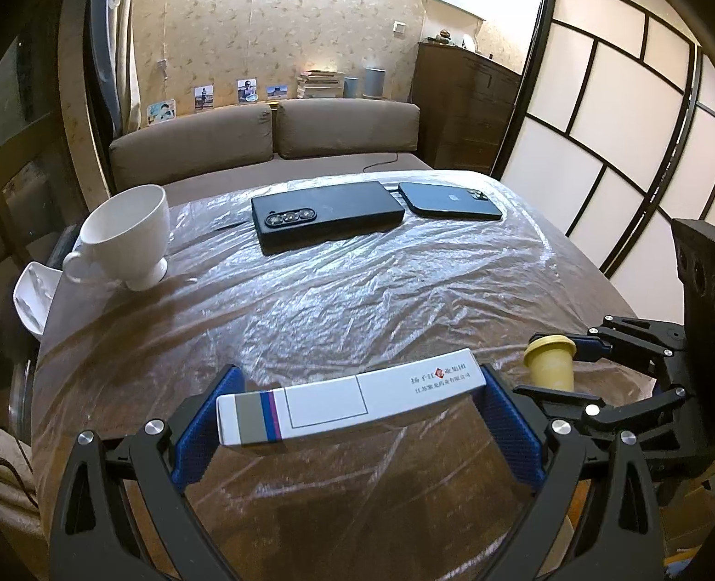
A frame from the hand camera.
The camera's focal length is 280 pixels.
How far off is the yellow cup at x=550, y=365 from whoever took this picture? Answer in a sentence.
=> The camera sees the yellow cup at x=550, y=365 at a depth of 13.9 centimeters.
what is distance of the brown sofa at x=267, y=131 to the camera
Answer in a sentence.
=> Seen from the camera, the brown sofa at x=267, y=131 lies at a depth of 132.0 centimeters.
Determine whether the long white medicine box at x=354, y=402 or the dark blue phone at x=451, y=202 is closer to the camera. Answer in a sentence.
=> Comparing the long white medicine box at x=354, y=402 and the dark blue phone at x=451, y=202, the smaller distance from the camera belongs to the long white medicine box.
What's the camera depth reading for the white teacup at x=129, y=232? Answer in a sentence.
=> The distance from the camera to the white teacup at x=129, y=232 comes out to 14.4 centimeters.
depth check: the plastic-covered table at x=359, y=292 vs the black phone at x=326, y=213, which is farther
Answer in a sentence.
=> Of the plastic-covered table at x=359, y=292 and the black phone at x=326, y=213, the one sitting further away is the black phone.
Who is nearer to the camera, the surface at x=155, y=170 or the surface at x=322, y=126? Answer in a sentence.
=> Between the surface at x=155, y=170 and the surface at x=322, y=126, the lens is nearest to the surface at x=155, y=170.
